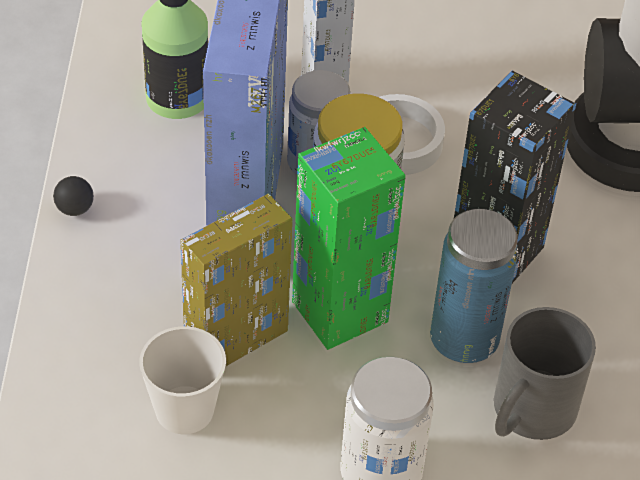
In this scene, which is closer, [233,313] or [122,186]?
[233,313]

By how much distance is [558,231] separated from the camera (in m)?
1.64

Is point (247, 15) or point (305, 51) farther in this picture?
point (305, 51)

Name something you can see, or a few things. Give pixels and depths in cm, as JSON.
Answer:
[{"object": "jar", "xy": [387, 421], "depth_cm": 133.4}]

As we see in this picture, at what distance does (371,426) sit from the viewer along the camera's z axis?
134.8 centimetres

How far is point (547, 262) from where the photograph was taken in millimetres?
1617

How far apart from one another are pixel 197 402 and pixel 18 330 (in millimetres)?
219

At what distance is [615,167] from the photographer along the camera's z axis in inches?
65.33

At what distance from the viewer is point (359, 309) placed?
151.5 centimetres

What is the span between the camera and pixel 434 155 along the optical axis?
168.6 cm

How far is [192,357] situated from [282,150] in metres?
0.31

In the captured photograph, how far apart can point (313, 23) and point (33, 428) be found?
49.8cm

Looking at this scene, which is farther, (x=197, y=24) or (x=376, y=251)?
(x=197, y=24)

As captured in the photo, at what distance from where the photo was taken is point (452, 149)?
171.1cm

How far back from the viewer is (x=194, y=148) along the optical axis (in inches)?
66.82

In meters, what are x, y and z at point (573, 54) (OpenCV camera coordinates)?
(0.281, -0.205, 1.812)

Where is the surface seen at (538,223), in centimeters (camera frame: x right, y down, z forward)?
(20.9, -1.6, 156.7)

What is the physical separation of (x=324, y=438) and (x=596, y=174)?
42.6cm
